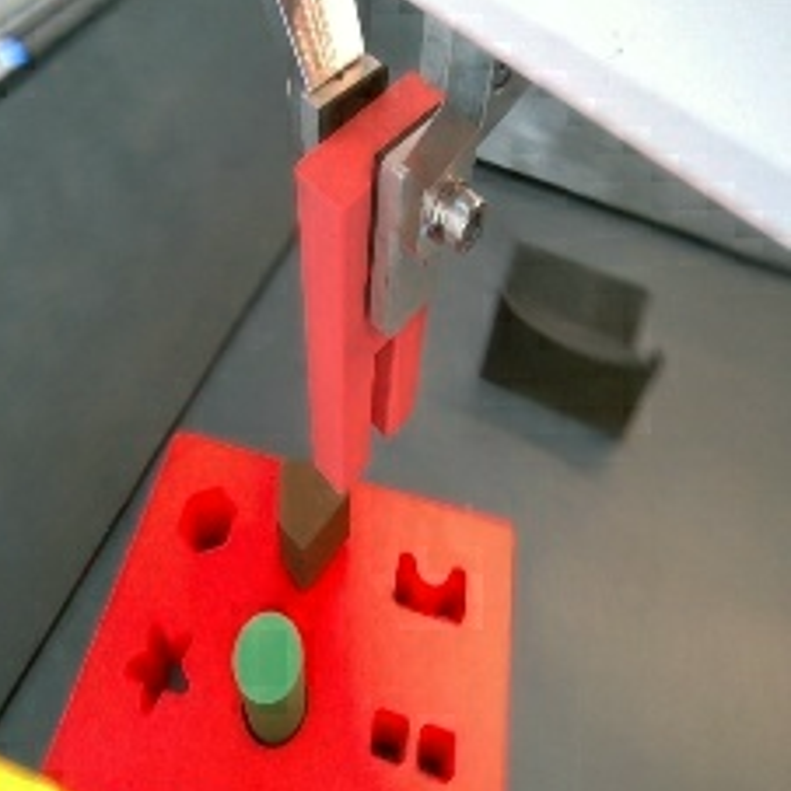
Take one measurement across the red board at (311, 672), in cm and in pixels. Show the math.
Real size ≈ 22.9 cm
Opposite edges: (105, 615), (507, 726)
Size in pixels = √((507 − 105)² + (726 − 615)²) = 417 px
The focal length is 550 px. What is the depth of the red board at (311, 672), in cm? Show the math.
Depth = focal length × real size / size in pixels = 550 × 22.9 / 417 = 30.2 cm
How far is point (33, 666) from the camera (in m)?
0.351
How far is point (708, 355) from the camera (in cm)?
48.3
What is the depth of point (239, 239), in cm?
50.3
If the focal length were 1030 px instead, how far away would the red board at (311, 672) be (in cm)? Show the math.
Depth = focal length × real size / size in pixels = 1030 × 22.9 / 417 = 56.6 cm
